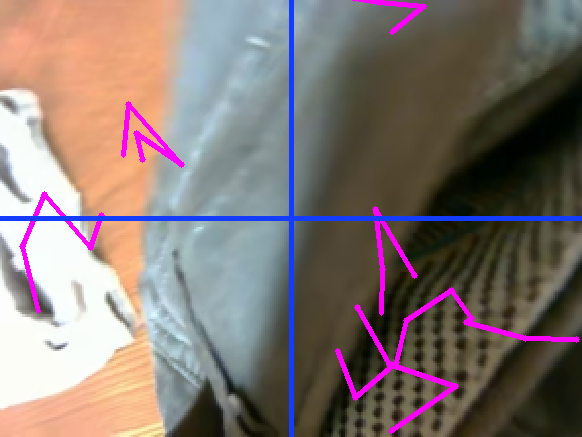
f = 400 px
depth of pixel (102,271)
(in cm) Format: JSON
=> {"estimate_cm": 34}
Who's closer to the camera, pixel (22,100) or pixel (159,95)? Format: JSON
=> {"estimate": "pixel (159,95)"}
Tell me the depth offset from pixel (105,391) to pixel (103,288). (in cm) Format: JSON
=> {"estimate_cm": -6}
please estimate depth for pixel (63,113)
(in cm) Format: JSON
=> {"estimate_cm": 32}
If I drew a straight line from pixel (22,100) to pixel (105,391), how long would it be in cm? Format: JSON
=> {"estimate_cm": 30}
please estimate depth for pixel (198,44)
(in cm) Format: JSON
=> {"estimate_cm": 26}
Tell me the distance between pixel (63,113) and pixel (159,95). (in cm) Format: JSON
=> {"estimate_cm": 10}
